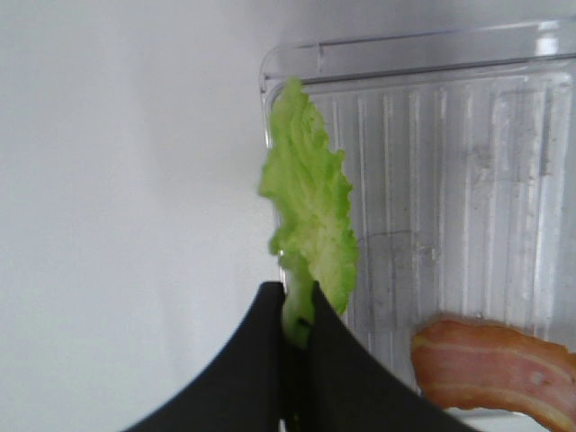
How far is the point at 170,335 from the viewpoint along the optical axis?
23.1 centimetres

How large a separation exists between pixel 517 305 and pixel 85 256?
0.214 metres

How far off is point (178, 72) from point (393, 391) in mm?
165

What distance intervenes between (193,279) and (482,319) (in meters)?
0.145

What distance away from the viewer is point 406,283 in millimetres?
220

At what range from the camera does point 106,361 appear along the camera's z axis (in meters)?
0.236

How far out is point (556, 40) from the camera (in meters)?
0.188

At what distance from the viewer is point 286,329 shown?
0.321ft

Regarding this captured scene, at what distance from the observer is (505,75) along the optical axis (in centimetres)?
19.2

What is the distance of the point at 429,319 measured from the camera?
0.223 m

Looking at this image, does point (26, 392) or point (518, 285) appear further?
point (26, 392)

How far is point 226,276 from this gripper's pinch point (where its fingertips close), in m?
0.105

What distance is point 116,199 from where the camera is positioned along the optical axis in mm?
213

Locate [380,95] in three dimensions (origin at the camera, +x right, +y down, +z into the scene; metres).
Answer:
(0.042, -0.045, 0.197)

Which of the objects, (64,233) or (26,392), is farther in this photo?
(26,392)

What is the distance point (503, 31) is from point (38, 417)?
30.3 centimetres

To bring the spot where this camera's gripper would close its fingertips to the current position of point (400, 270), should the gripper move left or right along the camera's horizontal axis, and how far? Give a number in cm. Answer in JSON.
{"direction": "right", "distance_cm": 5.6}

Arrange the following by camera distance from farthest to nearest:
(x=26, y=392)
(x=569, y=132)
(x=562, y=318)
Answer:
(x=26, y=392) > (x=562, y=318) > (x=569, y=132)

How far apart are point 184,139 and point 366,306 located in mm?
121

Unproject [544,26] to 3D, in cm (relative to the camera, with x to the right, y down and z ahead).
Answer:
(10.7, -7.1, 18.6)

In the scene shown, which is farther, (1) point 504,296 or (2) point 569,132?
(1) point 504,296

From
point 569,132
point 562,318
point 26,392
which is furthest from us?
point 26,392

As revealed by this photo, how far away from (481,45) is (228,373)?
6.86 inches

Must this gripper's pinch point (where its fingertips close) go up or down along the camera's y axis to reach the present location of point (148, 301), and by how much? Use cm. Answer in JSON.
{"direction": "down", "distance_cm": 2.2}

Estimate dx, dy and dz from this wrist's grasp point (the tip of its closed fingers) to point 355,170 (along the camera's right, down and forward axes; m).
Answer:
(0.033, -0.044, 0.087)

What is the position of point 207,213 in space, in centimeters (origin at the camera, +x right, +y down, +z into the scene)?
(-3.8, 0.8, 21.3)

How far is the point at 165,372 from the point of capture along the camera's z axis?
0.237 metres
